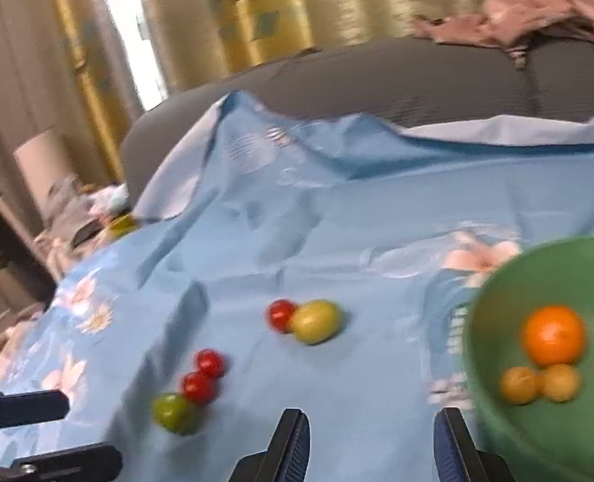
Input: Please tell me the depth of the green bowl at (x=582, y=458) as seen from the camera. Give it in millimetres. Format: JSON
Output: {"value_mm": 178}
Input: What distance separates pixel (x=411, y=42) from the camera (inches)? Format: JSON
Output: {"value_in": 25.3}
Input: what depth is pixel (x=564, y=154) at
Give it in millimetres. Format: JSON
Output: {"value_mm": 519}
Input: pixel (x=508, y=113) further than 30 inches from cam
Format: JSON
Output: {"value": false}
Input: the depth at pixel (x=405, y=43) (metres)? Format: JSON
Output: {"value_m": 0.647}
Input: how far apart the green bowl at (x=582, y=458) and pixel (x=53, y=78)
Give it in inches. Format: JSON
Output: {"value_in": 61.5}
